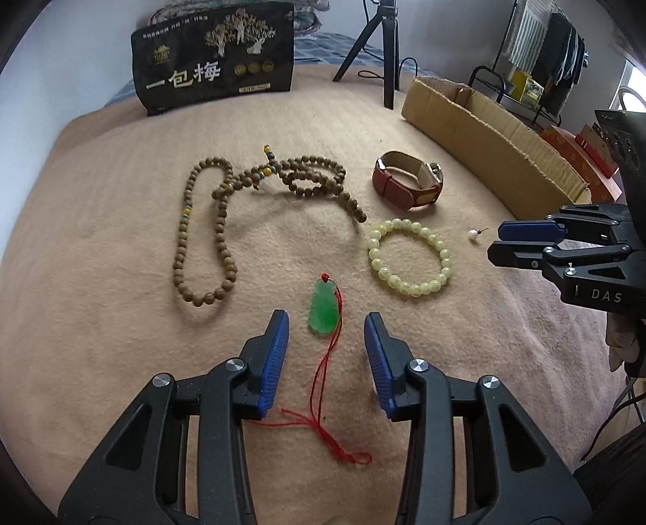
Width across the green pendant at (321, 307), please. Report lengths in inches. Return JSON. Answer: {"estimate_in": 0.6}
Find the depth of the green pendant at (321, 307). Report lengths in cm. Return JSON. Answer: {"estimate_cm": 13.7}
